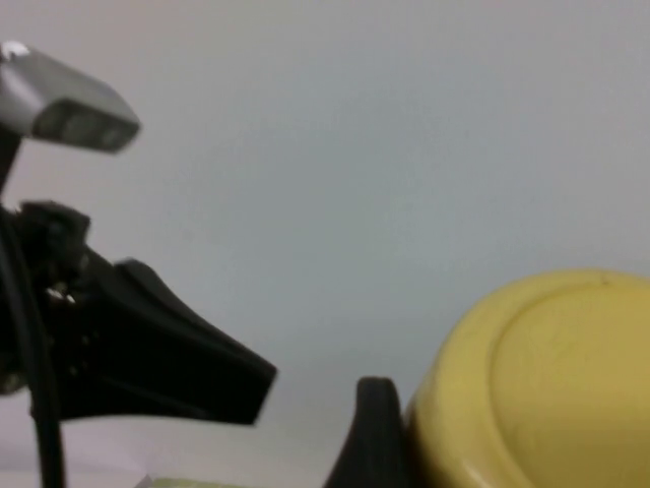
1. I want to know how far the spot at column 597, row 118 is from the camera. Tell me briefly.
Roughly 371 millimetres from the viewpoint.
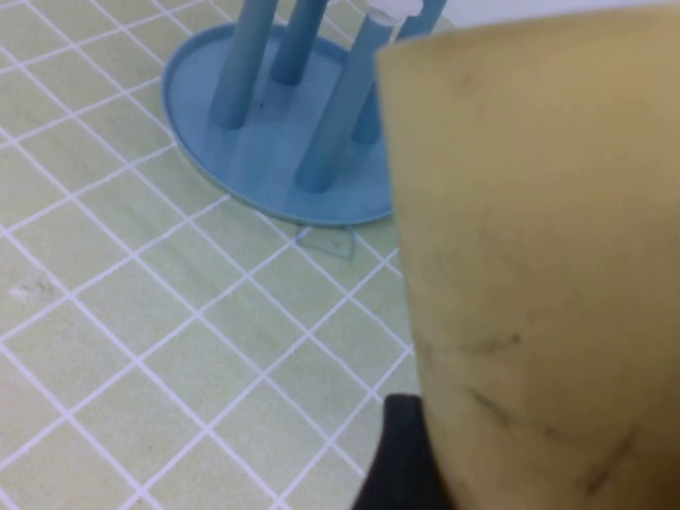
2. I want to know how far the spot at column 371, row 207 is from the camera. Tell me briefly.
Roughly 395 millimetres from the viewpoint.
